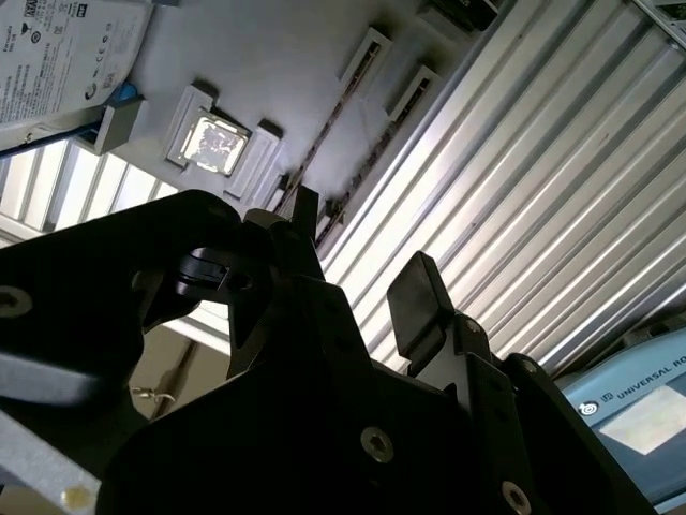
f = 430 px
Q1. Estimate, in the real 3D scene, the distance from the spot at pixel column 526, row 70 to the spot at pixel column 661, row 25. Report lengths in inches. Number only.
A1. 3.0

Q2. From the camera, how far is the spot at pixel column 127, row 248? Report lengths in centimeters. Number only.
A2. 8.3

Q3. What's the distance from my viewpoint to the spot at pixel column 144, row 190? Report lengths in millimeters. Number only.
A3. 307

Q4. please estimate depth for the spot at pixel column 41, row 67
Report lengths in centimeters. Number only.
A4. 18.1

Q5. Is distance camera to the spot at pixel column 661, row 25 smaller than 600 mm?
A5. Yes

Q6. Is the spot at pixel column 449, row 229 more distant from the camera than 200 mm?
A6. Yes

